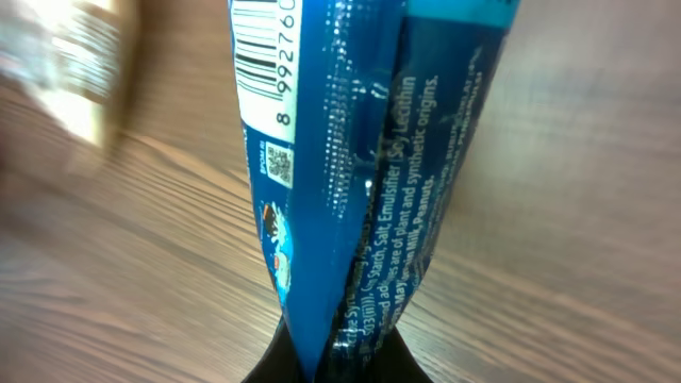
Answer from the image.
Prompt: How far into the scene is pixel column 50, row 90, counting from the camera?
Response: 260 mm

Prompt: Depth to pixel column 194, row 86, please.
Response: 247 mm

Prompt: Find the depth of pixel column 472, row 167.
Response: 193 mm

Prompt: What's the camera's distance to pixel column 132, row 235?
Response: 283 mm

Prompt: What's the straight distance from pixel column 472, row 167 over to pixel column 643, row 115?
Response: 80 mm

